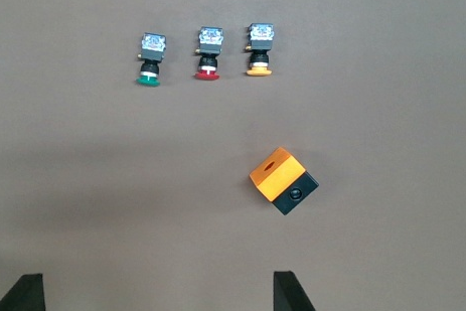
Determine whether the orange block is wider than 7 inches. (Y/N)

N.

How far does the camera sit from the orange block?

The estimated depth of the orange block from the camera is 23.0 inches.

